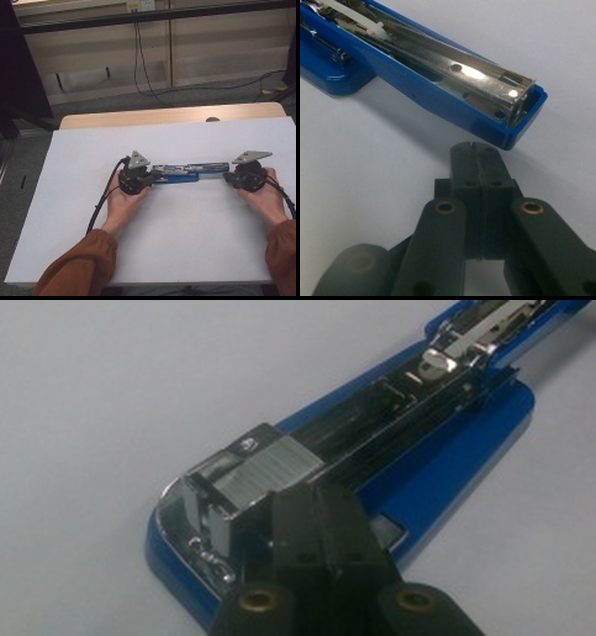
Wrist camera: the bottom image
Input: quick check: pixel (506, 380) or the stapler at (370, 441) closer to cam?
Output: the stapler at (370, 441)
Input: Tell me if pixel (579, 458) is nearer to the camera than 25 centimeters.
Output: yes
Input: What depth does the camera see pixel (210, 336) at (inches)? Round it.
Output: 8 inches
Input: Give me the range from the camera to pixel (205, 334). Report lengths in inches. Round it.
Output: 8 inches
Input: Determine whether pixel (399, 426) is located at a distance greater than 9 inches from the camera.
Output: no
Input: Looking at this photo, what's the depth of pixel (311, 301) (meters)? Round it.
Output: 0.22 meters
